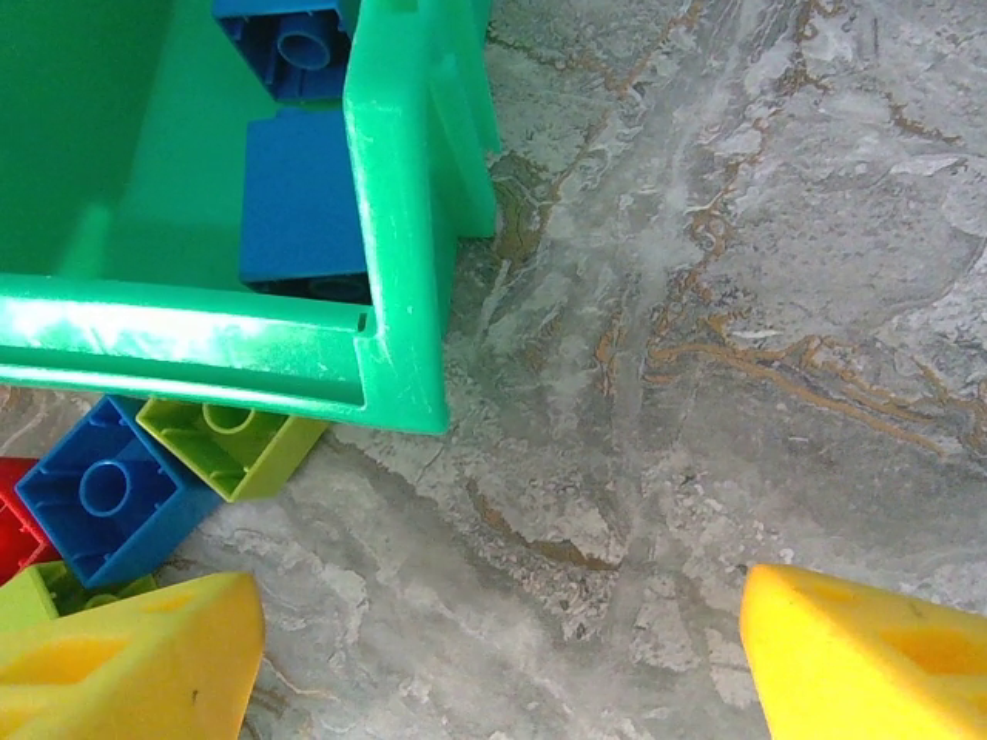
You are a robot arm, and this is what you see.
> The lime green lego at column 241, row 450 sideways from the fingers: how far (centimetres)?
6.0 to the left
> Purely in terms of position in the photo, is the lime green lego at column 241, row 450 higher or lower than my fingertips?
higher
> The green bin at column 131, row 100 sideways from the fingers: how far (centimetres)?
10.5 to the left
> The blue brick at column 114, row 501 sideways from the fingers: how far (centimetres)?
9.1 to the left
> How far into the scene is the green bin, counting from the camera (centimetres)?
17.2
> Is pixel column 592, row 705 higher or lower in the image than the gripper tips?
lower
